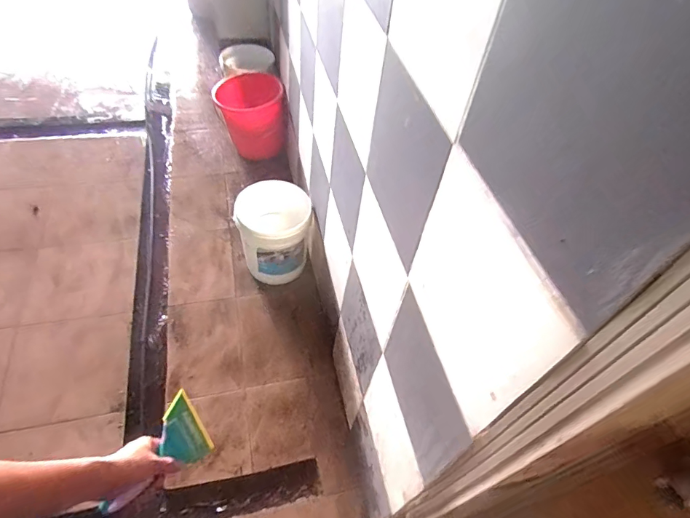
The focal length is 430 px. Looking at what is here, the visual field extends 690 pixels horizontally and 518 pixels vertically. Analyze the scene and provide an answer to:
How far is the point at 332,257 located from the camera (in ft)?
5.689

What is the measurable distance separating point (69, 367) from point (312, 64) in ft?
4.874

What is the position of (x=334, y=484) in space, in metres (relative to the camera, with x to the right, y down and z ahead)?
(-0.035, 0.739, 1.398)

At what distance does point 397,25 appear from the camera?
2.346ft

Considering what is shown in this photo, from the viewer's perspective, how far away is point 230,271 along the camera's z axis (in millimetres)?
1993

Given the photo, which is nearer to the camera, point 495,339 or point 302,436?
point 495,339

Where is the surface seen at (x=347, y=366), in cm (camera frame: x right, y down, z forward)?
(0.9, 36.9, 146.6)

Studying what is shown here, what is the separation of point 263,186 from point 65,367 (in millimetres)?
1046

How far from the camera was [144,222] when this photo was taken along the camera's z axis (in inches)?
94.52

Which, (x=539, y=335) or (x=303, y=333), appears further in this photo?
(x=303, y=333)

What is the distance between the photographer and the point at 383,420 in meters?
1.196

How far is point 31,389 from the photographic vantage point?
155.6cm

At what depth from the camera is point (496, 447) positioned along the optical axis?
55.5 centimetres

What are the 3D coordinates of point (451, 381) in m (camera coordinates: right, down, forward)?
(0.169, 0.194, 0.675)

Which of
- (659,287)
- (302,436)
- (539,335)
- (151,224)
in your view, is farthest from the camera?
(151,224)

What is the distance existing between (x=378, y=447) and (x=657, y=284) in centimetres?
103.0

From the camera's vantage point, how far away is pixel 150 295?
188.2cm

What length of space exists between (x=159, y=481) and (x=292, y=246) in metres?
1.228

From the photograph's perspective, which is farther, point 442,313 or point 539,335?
point 442,313

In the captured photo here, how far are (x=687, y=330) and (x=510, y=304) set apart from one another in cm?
35.0

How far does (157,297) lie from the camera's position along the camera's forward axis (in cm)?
188.0

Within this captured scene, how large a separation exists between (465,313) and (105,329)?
1.561 m

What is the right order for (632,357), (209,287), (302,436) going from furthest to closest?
(209,287)
(302,436)
(632,357)
